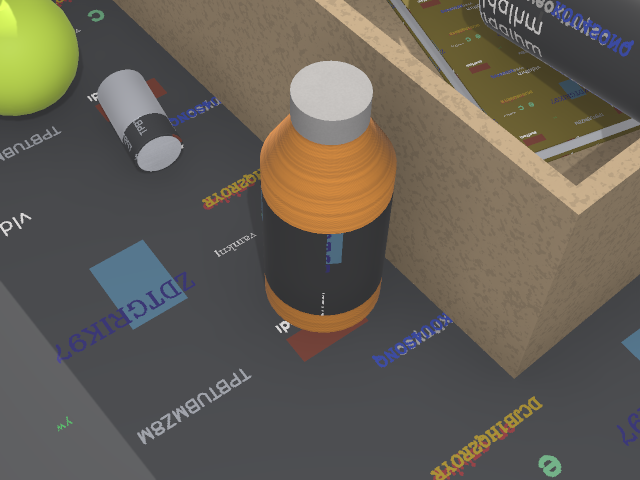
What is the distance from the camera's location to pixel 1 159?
0.50 meters

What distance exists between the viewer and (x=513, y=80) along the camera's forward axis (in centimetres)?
51.6

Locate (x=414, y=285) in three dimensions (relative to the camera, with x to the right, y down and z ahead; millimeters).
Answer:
(44, 21, 460)

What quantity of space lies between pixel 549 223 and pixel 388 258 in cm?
12.7

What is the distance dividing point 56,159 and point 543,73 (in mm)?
257

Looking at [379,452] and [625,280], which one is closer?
[379,452]

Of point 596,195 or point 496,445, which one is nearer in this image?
point 596,195

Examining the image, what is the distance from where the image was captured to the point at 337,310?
0.43m

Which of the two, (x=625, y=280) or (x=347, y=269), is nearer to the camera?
(x=347, y=269)

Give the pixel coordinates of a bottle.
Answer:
(326, 201)

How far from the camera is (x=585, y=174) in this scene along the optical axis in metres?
0.50

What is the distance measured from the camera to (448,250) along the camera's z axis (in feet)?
1.37

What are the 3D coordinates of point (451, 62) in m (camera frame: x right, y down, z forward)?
(0.070, -0.094, 0.523)

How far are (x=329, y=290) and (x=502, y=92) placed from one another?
0.16 metres

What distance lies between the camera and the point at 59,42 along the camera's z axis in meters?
0.48

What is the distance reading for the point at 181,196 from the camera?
48.8 centimetres

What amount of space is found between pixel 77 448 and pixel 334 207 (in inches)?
5.92

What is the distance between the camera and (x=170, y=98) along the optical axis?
52.6 centimetres
